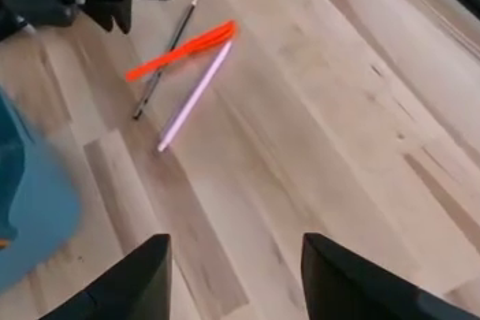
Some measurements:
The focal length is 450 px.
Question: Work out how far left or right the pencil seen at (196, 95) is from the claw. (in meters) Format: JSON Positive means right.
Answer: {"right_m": -0.014}

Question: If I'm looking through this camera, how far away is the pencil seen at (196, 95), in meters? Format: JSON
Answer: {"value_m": 0.472}

